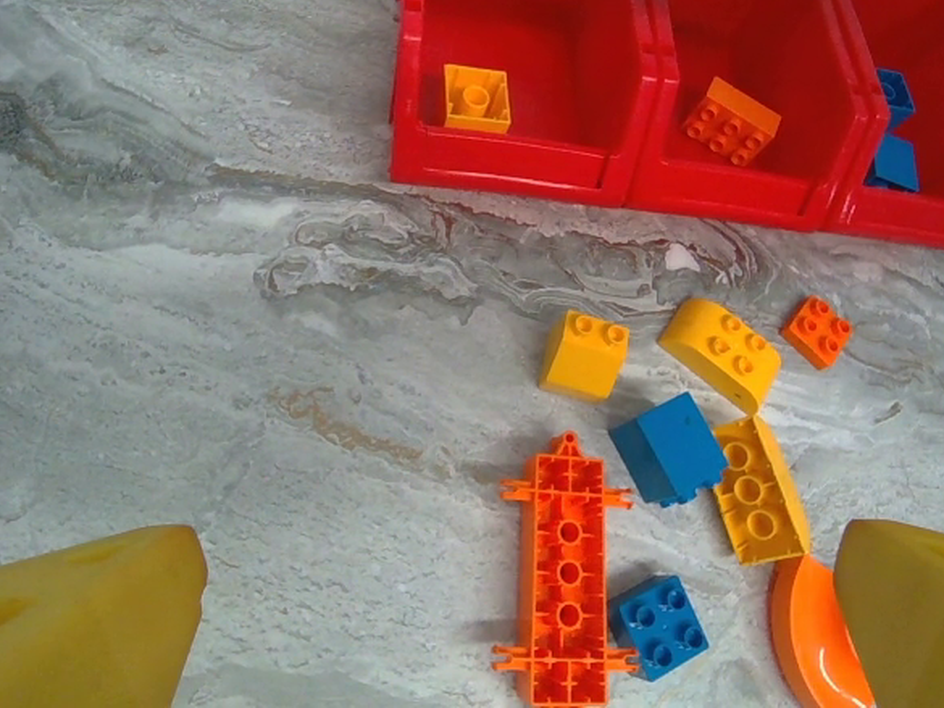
(1) After rotating the image a quarter turn to the right, would the small orange brick at (817, 331) sit below or above the long orange brick at (565, 571)?
Solution: below
(2) If this photo were printed on clear film and viewed from the front, would the small orange brick at (817, 331) be on the left or right of the yellow-orange square brick at (476, 95)?
Solution: right
(3) Compared with the yellow-orange square brick at (476, 95), does the small orange brick at (817, 331) have more room between it and the photo's bottom edge?
Solution: no
